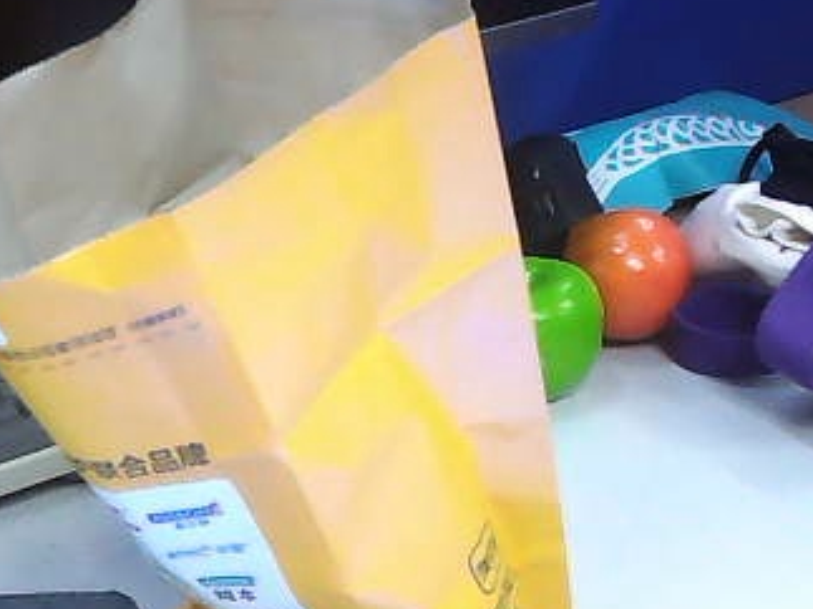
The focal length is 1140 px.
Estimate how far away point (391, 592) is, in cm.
33.2
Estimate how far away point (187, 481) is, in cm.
30.3
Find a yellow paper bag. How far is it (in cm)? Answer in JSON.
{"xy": [220, 235], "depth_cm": 24.9}
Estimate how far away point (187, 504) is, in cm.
31.1
